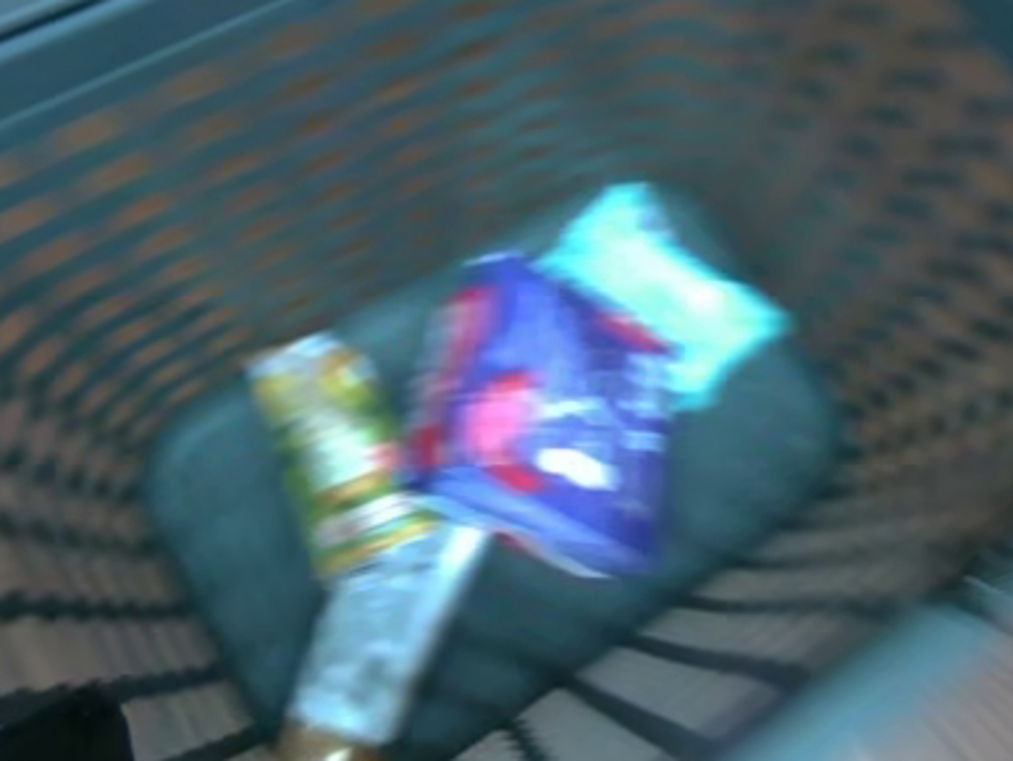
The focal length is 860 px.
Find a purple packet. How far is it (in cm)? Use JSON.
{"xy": [539, 436], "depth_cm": 40.2}
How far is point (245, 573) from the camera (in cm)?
44.7
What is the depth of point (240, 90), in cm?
29.4
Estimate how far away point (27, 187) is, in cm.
27.9
